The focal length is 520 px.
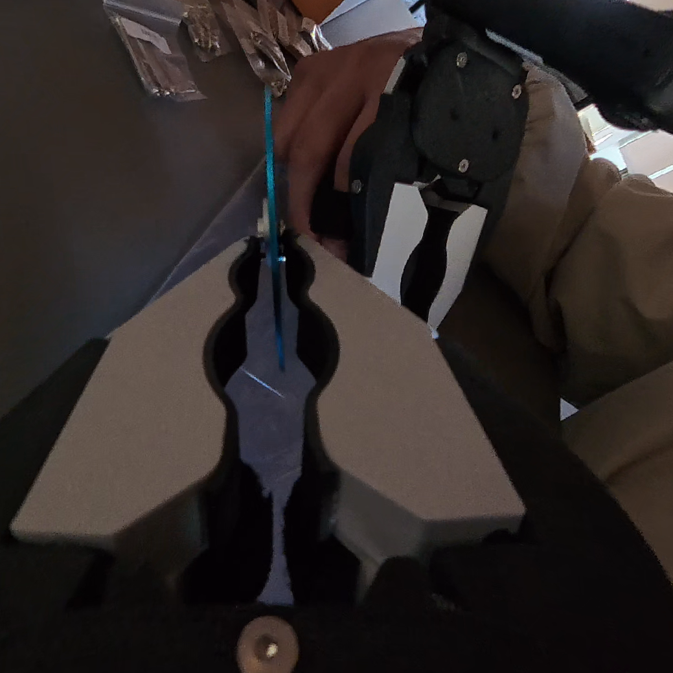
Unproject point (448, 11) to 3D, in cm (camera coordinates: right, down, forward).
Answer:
(4.5, -13.4, 20.7)

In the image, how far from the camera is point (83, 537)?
0.206 feet

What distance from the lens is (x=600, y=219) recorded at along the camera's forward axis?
0.437 meters

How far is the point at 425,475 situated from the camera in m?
0.075

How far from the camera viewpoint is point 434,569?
2.62 inches

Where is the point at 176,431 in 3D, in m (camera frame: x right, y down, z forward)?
(-0.024, 0.013, 0.077)

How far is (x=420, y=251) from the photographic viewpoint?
0.256 metres

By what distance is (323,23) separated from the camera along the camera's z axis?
39.0 cm

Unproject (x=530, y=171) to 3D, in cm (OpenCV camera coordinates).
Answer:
(14.2, -12.6, 39.8)

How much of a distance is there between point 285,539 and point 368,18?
537 millimetres

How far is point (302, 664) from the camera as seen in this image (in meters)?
0.053

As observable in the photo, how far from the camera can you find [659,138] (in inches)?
182.58

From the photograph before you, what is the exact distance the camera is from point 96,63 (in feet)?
0.657
